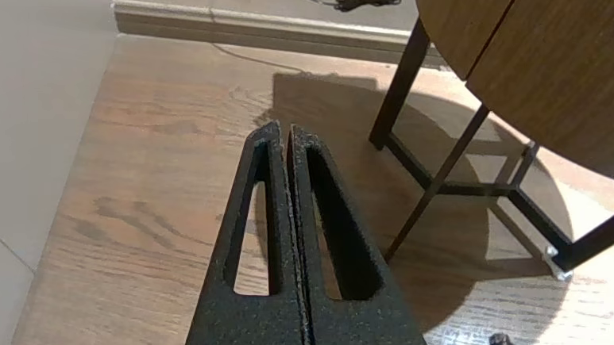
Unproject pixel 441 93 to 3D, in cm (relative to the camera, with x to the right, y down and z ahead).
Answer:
(29.3, -17.8, 120.3)

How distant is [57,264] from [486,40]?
2.534 ft

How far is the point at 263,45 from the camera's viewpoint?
3.877ft

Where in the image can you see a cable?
[367, 1]

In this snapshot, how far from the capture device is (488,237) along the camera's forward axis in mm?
1003

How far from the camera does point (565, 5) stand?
37.9cm

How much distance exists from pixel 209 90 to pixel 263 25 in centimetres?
19.0

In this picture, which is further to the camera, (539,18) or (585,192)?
(585,192)

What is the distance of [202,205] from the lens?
963mm

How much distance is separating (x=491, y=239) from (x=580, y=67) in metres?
0.647

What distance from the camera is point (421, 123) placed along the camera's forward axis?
1.153m

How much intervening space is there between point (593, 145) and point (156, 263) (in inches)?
27.32

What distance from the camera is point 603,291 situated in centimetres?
96.8

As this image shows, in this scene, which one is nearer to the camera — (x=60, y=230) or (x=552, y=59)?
(x=552, y=59)

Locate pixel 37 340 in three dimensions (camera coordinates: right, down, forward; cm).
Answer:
(-44.1, 27.6, 80.4)

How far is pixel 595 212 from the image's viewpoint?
1.035 metres

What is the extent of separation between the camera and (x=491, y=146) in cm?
109.8
